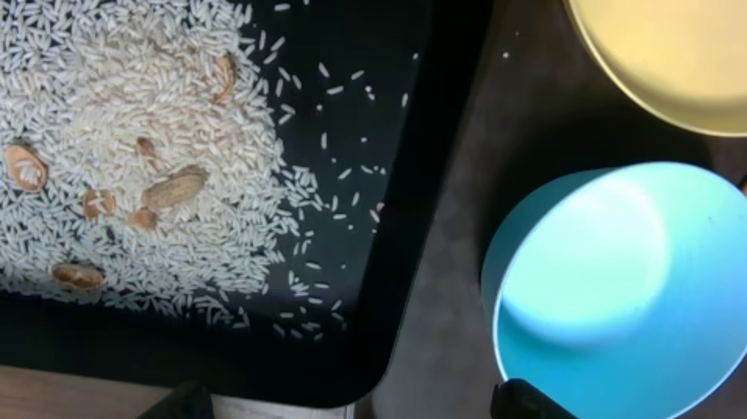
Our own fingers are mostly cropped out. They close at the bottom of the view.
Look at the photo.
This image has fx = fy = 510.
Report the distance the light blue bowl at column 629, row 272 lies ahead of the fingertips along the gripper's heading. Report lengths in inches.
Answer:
The light blue bowl at column 629, row 272 lies ahead of the gripper tips, along the gripper axis, by 5.6 in.
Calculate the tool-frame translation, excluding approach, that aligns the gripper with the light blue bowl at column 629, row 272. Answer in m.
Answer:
The alignment correction needed for the light blue bowl at column 629, row 272 in the gripper's own frame is 0.138 m right and 0.057 m down.
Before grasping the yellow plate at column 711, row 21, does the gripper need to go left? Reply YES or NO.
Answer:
NO
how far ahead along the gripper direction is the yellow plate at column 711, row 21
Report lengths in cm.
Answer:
The approach depth from the fingertips to the yellow plate at column 711, row 21 is about 16.7 cm.
